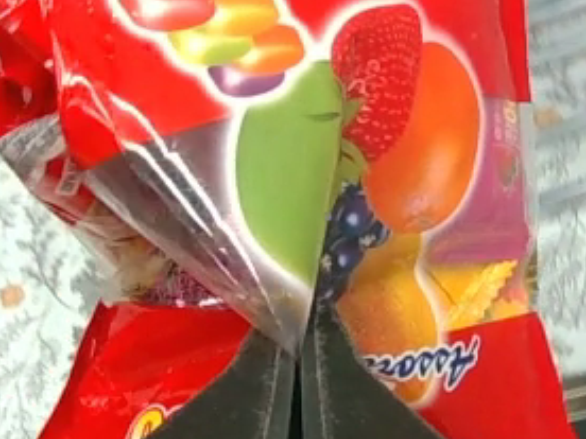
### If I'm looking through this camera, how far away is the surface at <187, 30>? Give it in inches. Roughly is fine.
5 in.

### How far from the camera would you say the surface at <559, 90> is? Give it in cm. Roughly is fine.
59 cm.

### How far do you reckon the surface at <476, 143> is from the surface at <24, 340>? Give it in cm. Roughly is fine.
50 cm.

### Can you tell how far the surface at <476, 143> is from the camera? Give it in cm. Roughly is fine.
15 cm.

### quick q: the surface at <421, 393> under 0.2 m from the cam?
Yes.

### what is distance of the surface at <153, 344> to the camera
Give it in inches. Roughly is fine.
6 in.

